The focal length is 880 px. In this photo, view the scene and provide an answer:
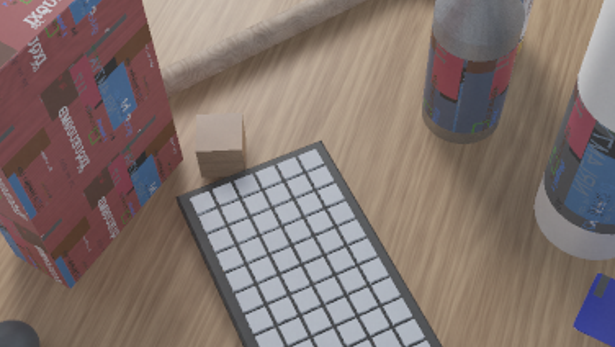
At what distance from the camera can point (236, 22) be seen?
0.838 metres

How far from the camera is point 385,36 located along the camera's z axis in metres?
0.822

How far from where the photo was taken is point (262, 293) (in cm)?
66.1

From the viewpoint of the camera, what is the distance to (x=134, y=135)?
665 mm
